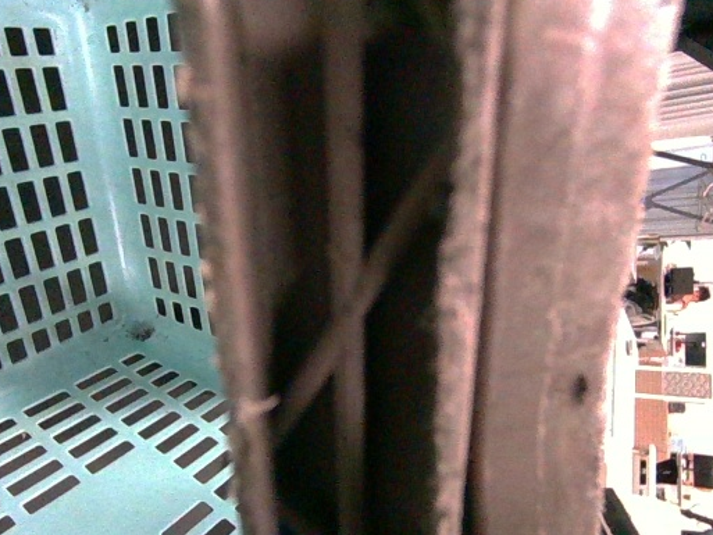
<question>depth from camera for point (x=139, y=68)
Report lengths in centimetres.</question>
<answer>10.1 cm</answer>
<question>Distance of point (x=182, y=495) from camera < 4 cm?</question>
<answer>no</answer>
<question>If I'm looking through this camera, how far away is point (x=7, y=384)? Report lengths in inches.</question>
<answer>4.1 in</answer>
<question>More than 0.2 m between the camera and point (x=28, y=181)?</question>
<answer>no</answer>
